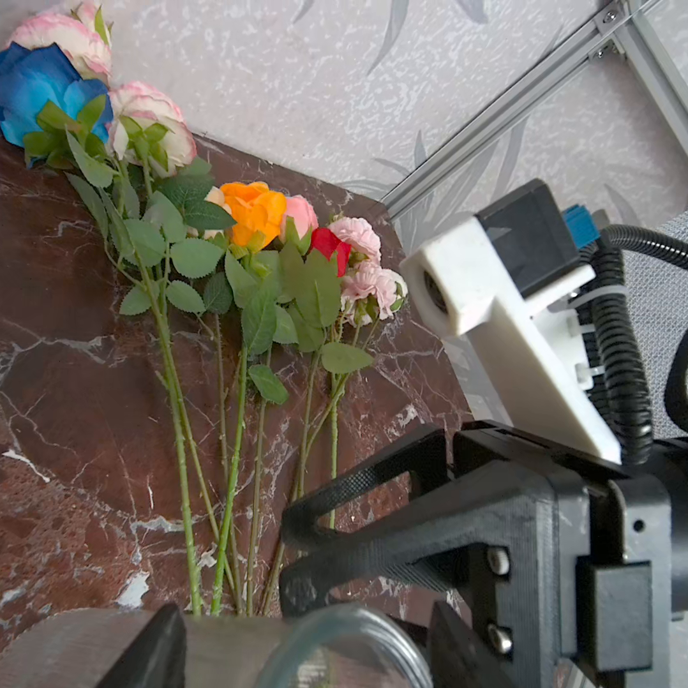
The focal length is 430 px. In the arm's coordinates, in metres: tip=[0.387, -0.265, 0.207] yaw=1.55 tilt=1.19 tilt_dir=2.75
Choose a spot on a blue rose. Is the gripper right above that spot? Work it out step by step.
Blue rose: pixel (28, 87)
Going straight down, the gripper lands at: (301, 630)
Offset right in the picture ≈ -0.110 m
Offset up in the picture ≈ 0.282 m
Picture right, in the arm's axes = (cos(yaw), sin(yaw)) = (cos(1.55), sin(1.55)) = (0.021, 1.000)
Picture up, in the arm's axes = (-sin(yaw), cos(yaw)) = (-1.000, 0.021)
Move = offset right * picture right + offset up * picture up = -0.110 * (0.021, 1.000) + 0.282 * (-1.000, 0.021) = (-0.284, -0.104) m
Goal = tip + move = (0.387, -0.265) + (-0.284, -0.104) = (0.103, -0.369) m
Distance to move = sqrt((-0.284)^2 + (-0.104)^2) = 0.302 m
Lined up (within 0.02 m)? 0.302 >= 0.02, so no
